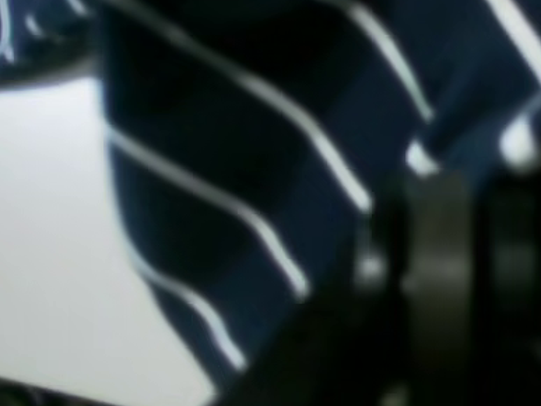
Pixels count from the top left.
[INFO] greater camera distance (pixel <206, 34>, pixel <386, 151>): Pixel <206, 34>.
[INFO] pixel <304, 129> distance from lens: 8 inches.
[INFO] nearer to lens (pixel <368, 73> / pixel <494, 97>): Pixel <494, 97>.
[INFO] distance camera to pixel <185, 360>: 10 inches.
